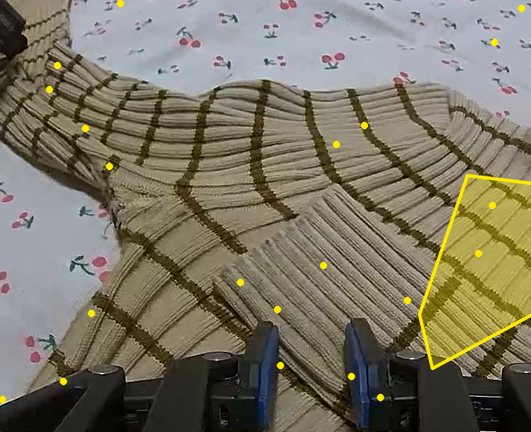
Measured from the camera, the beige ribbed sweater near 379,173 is 9 in away.
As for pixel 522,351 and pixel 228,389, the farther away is pixel 522,351.
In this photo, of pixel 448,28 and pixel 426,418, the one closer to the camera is pixel 426,418.
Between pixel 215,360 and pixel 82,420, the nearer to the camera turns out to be pixel 82,420.
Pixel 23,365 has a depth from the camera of 7 in.
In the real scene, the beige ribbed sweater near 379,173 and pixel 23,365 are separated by 7 in, point to point.
